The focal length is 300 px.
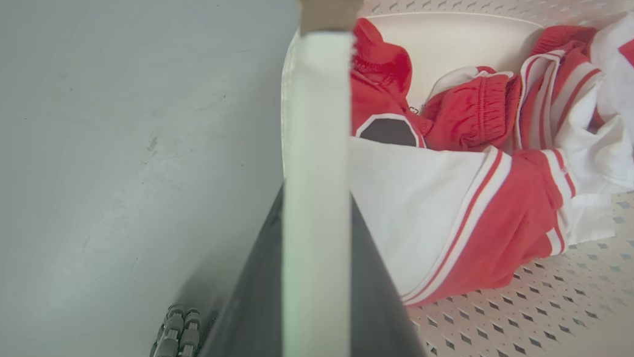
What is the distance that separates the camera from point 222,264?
46.1 cm

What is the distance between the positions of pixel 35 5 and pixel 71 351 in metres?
0.474

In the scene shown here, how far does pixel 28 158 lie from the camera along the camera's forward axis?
385 mm

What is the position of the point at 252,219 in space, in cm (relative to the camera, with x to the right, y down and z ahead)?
(-9.7, 6.1, 45.3)

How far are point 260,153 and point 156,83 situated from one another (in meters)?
0.169

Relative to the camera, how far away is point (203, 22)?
1.277 ft

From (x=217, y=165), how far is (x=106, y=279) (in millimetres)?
222

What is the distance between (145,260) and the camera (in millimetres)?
431

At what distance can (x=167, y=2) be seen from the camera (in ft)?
1.240

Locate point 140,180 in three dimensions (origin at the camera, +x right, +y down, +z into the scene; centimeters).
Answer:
(-24.3, 0.2, 41.4)

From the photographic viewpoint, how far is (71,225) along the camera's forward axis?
1.329ft

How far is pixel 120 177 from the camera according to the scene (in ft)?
1.339

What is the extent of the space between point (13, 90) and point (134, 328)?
363mm

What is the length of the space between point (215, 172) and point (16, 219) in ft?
0.879

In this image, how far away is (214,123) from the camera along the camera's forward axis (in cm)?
42.0

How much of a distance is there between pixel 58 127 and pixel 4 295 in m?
0.247

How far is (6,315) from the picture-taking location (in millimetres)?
404

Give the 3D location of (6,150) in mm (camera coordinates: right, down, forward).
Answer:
(-408, -36, 378)
